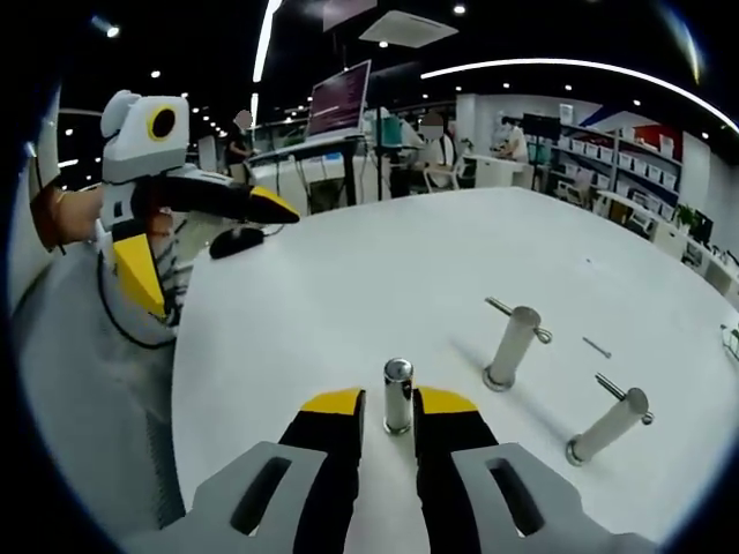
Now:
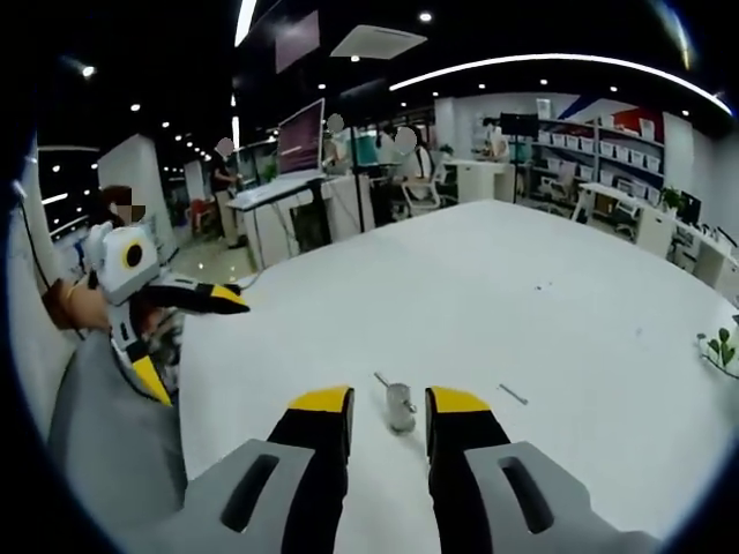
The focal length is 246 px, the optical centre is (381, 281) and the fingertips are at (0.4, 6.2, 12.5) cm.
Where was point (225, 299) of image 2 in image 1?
[266, 199]
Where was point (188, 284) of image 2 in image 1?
[220, 180]
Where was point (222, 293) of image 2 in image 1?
[263, 193]
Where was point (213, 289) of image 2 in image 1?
[252, 188]
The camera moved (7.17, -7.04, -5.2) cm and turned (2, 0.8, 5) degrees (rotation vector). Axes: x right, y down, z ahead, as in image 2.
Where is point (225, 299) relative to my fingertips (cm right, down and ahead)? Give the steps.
In image 1: (266, 199)
Lens distortion: too large to triangulate
Depth ≈ 22.3 cm
Right of the camera ≈ -16.7 cm
Down from the camera ≈ 1.9 cm
Offset = (right, down, depth) - fingertips = (-16.7, 1.9, 22.3) - (0.4, 6.2, 12.5) = (-17.1, -4.3, 9.8) cm
Would closing now pinch that exact spot? no
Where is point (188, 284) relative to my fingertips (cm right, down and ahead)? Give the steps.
In image 1: (220, 180)
Lens distortion: too large to triangulate
Depth ≈ 21.1 cm
Right of the camera ≈ -21.5 cm
Down from the camera ≈ 0.3 cm
Offset = (right, down, depth) - fingertips = (-21.5, 0.3, 21.1) - (0.4, 6.2, 12.5) = (-21.9, -5.9, 8.6) cm
Would closing now pinch that exact spot? no
